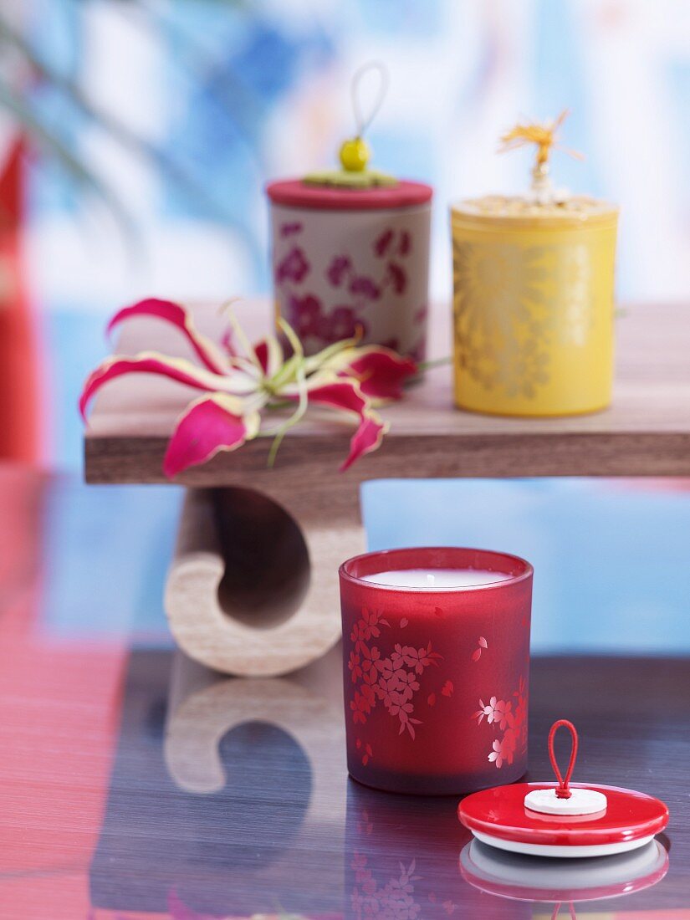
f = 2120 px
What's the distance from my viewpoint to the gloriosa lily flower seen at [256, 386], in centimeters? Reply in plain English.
The gloriosa lily flower seen at [256, 386] appears at a camera distance of 100.6 cm.
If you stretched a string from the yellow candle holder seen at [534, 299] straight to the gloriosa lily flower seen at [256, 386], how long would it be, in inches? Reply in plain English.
The estimated distance from the gloriosa lily flower seen at [256, 386] to the yellow candle holder seen at [534, 299] is 5.5 in.
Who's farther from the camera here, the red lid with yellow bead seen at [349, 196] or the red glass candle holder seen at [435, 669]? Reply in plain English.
When the red lid with yellow bead seen at [349, 196] and the red glass candle holder seen at [435, 669] are compared by camera distance, the farther is the red lid with yellow bead.
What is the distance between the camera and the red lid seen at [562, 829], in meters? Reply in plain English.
The z-distance from the camera to the red lid seen at [562, 829] is 0.737 m.
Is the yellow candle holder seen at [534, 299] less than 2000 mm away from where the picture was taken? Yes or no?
yes
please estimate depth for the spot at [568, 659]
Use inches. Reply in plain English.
The spot at [568, 659] sits 38.2 in from the camera.
